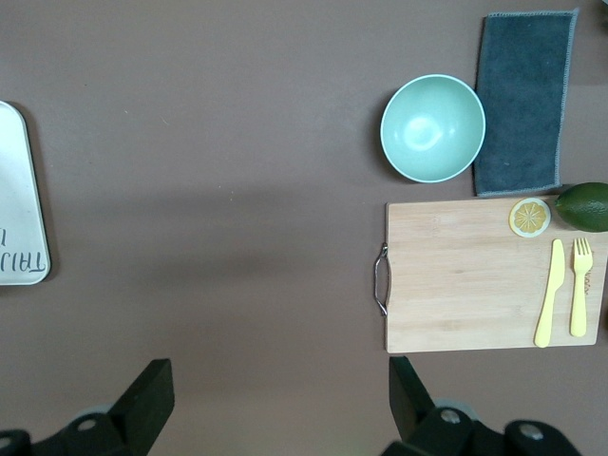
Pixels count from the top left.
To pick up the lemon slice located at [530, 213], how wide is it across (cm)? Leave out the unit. 6.0
